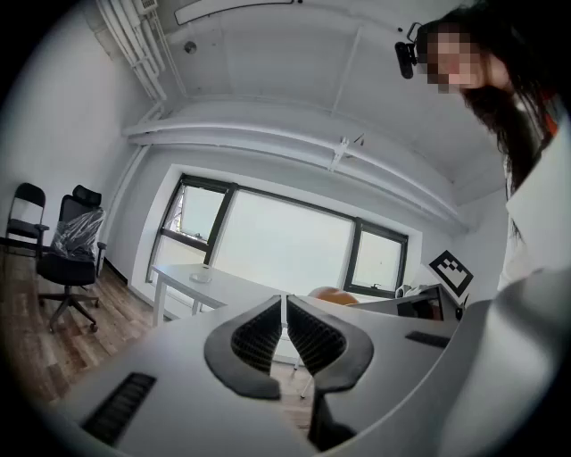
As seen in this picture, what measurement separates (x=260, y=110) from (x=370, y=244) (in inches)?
94.42

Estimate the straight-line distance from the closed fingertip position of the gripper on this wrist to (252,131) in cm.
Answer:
144.0

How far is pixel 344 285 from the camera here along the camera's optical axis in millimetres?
1462

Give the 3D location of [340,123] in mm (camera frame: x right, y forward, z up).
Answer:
(749, 1507, 1457)

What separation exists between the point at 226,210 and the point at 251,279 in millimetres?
899

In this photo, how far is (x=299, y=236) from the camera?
1.638 m

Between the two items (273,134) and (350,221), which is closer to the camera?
(273,134)

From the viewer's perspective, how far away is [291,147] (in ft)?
3.705

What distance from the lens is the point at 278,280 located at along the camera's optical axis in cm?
152.7

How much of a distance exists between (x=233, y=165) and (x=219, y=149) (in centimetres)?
28.2

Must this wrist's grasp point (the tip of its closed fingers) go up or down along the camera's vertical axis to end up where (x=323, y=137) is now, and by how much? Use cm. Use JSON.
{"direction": "up", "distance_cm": 78.5}

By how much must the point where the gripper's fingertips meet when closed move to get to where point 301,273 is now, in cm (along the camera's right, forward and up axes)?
(17.1, 144.5, -48.1)

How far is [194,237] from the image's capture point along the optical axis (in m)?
1.734

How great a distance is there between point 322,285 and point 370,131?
224.0cm

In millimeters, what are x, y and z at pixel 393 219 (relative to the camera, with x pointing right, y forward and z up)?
(1292, 1377, 119)

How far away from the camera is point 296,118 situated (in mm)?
1499

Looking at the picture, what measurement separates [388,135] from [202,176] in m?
2.833

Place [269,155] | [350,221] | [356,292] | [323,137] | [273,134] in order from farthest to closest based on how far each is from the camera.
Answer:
[350,221] > [356,292] > [269,155] > [273,134] > [323,137]

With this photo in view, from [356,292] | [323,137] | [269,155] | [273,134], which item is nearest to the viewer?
[323,137]

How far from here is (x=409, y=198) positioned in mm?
1195

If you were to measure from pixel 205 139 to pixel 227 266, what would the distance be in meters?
1.469

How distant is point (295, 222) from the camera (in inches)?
65.74

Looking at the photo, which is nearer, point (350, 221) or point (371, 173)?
point (371, 173)

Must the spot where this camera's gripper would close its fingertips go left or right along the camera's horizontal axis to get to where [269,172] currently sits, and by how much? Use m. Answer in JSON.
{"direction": "left", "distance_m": 0.186}

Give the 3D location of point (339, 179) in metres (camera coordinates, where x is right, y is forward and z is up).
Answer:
(0.598, 1.403, 0.551)

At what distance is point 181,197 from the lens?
1739 millimetres

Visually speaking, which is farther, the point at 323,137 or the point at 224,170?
the point at 224,170
